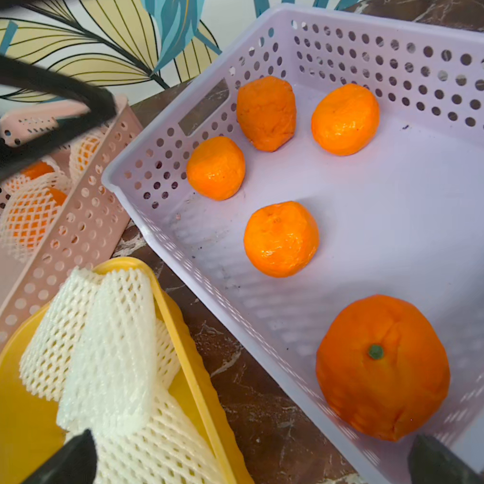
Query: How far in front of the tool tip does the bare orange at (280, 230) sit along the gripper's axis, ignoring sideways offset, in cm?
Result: Looks like 17.9 centimeters.
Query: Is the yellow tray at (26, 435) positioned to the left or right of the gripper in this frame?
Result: It's left for the yellow tray at (26, 435).
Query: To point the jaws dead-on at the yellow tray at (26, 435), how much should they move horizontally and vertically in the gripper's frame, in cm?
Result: Move 18.2 centimeters left and 14.3 centimeters down.
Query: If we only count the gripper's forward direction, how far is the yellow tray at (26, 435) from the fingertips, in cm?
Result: It's 11.3 centimeters.
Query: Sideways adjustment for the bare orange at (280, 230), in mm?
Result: Maybe 23 millimeters right.
